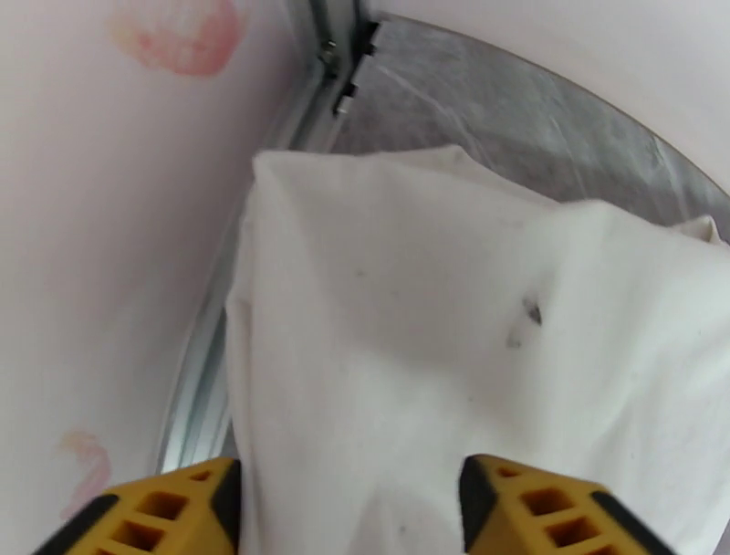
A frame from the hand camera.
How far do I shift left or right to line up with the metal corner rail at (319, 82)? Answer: 2.0 cm to the left.
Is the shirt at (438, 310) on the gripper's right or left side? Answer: Right!
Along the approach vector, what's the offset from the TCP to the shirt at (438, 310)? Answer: The shirt at (438, 310): 4.7 cm.
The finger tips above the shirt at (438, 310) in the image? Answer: No.
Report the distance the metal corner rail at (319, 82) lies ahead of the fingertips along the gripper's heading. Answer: Still 14.9 cm.
